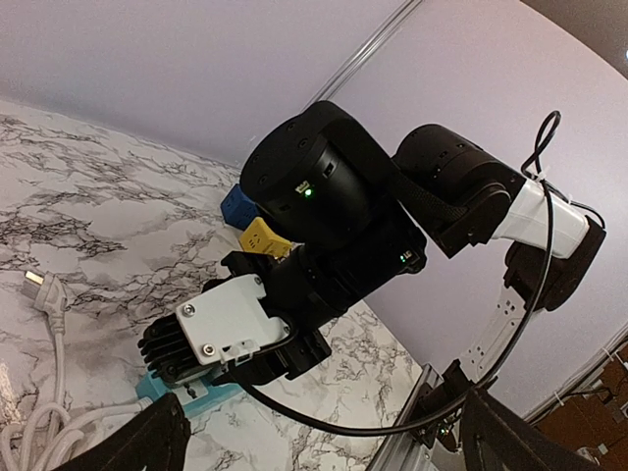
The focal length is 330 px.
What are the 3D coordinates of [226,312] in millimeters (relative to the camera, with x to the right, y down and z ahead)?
(-56, 42, 189)

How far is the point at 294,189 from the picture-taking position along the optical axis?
0.159 metres

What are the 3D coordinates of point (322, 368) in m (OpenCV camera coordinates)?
(0.003, 0.186, 0.465)

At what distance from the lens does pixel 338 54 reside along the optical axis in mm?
830

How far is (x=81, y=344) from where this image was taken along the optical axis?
0.228 metres

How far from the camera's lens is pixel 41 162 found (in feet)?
1.074

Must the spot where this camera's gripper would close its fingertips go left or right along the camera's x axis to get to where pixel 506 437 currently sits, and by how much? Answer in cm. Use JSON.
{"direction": "right", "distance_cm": 4.6}

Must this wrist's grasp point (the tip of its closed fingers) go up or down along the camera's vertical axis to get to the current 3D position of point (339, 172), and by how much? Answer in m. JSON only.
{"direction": "up", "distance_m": 0.089}

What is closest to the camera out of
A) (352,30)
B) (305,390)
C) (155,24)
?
(305,390)

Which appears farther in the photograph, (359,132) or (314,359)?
(314,359)

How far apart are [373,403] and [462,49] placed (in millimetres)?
881

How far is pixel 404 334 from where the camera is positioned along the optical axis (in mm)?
796

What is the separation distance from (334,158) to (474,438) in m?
0.136

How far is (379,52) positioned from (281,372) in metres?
0.926

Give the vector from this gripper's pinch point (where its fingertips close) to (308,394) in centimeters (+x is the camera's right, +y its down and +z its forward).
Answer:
(-1.6, 14.3, 30.3)

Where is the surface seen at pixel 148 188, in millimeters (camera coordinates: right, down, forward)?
(-281, -87, 489)

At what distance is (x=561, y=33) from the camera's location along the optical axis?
24.13 inches

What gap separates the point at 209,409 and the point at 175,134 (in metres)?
0.616

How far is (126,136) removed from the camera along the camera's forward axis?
1.806 feet

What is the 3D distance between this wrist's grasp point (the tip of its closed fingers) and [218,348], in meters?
0.098

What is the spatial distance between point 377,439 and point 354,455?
67 mm

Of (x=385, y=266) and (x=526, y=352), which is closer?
(x=385, y=266)

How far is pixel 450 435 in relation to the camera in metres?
0.546

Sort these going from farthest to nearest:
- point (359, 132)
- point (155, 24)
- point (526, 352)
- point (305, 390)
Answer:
point (526, 352) → point (155, 24) → point (305, 390) → point (359, 132)

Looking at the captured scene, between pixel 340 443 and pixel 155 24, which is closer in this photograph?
pixel 340 443

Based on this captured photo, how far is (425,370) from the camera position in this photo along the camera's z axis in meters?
0.720

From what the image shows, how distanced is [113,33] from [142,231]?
0.365 meters
